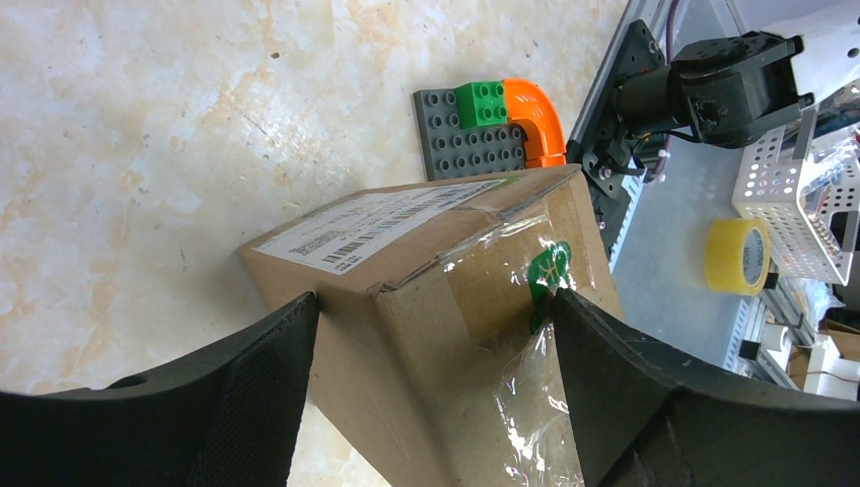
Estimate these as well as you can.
Based on the image, should the gripper go left or right to retreat from the white label at (377, 228)?
Right.

Is the direct distance between the box at (428, 261) and the gripper's fingertips at most 0.07 meters? Yes or no?
Yes.

